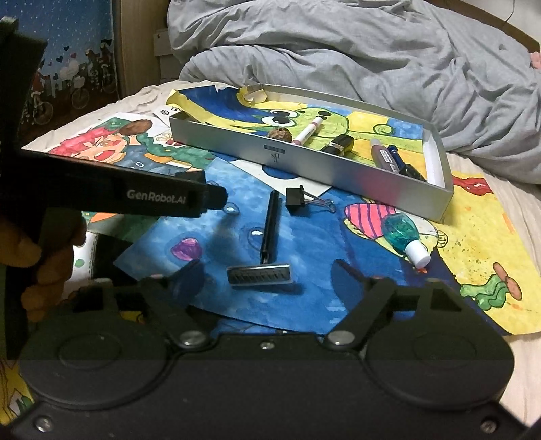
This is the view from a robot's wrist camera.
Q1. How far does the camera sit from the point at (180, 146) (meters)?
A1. 0.32 m or so.

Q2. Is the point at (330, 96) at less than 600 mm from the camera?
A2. Yes.

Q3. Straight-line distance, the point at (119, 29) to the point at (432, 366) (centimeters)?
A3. I'd say 135 cm.

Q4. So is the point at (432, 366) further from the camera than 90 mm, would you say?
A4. No.

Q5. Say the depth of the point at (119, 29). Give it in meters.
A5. 0.78 m from the camera.

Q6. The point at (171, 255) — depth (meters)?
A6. It's 0.17 m away.

